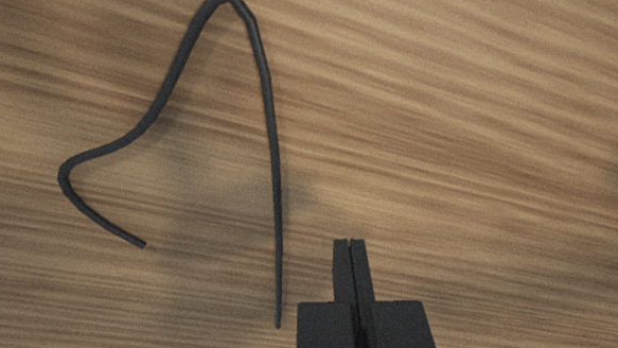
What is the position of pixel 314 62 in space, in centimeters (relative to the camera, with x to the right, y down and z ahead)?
(0.2, -4.2, 11.7)

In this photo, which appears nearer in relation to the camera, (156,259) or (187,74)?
(187,74)

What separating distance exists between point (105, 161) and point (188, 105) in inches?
2.00

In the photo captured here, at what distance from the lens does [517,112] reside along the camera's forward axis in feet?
0.43

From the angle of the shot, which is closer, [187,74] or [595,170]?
[187,74]

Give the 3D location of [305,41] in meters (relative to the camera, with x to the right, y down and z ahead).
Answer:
(-0.001, -0.048, 0.113)

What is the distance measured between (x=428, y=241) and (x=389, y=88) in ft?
0.32

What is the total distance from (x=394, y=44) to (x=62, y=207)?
6.83 inches

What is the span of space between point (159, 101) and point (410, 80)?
3.86 inches

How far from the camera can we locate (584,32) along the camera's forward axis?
0.367ft

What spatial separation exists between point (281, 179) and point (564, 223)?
160 millimetres

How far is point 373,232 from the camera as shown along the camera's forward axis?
17.4cm

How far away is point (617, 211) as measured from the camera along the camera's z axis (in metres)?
0.17

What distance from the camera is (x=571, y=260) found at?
19.3cm

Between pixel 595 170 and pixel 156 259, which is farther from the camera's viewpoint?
pixel 156 259

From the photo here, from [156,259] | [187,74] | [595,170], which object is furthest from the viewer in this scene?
[156,259]

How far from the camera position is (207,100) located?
0.13 metres

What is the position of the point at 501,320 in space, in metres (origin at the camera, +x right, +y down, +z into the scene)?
(0.146, 0.111, 0.235)

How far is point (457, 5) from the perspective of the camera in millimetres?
106

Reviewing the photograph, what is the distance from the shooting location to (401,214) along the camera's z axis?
16.6 cm

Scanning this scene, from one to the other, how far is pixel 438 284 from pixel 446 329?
6.3 cm

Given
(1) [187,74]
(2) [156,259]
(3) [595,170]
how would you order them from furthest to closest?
(2) [156,259]
(3) [595,170]
(1) [187,74]

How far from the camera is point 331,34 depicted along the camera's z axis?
0.365ft
